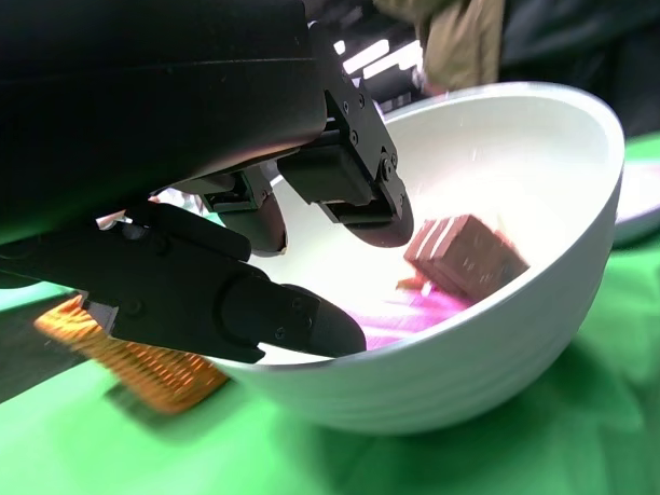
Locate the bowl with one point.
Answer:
[500,344]

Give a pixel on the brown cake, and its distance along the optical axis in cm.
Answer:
(464, 253), 20.2 cm

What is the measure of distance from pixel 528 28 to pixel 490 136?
599 millimetres

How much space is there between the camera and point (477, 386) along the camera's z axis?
0.137m

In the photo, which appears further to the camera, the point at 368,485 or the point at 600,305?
the point at 600,305

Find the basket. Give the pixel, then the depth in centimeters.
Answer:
(134, 359), 25.6 centimeters

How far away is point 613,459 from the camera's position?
14.4 cm

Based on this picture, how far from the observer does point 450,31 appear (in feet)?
2.646

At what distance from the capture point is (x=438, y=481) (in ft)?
0.514

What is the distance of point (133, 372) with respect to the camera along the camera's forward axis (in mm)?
263

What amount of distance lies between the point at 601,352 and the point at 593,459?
0.219ft

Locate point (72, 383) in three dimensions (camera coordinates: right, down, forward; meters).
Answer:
(-0.260, 0.137, 0.426)

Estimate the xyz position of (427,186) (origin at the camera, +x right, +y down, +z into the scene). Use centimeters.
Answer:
(6.5, -4.1, 28.1)

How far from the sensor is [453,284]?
208mm

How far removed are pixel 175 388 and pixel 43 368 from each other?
0.637 meters

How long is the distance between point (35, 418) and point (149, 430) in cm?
16.8

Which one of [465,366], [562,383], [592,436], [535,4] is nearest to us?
[465,366]

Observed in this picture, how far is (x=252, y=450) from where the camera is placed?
21.6 cm

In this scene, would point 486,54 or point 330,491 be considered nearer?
point 330,491

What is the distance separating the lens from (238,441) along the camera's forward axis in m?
0.227
